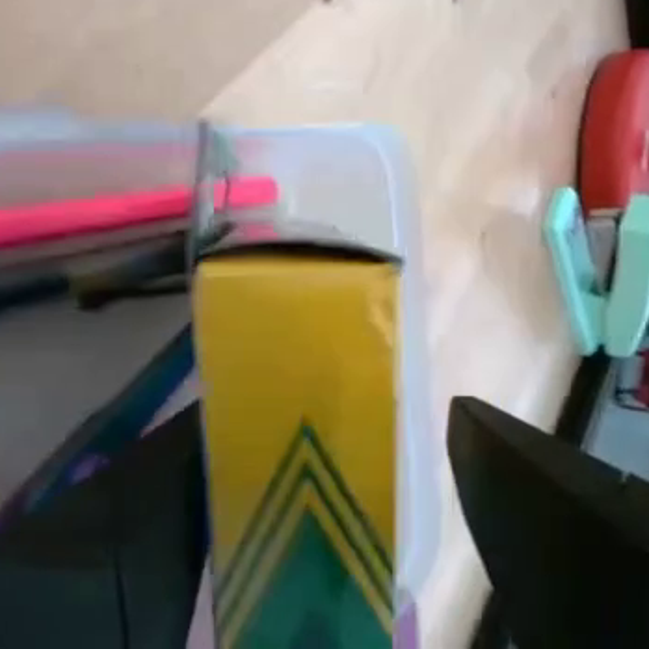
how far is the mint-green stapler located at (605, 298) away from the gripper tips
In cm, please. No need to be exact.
31

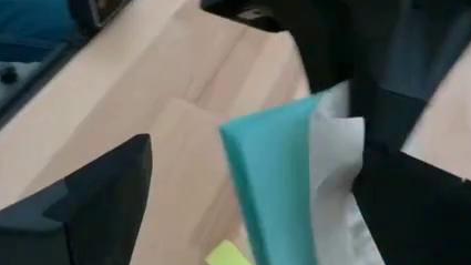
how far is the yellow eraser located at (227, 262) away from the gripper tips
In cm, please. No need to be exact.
16

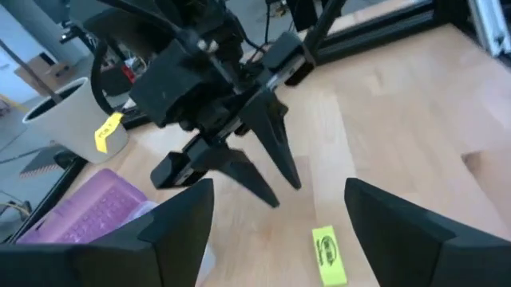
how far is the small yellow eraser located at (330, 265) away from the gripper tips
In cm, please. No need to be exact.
14

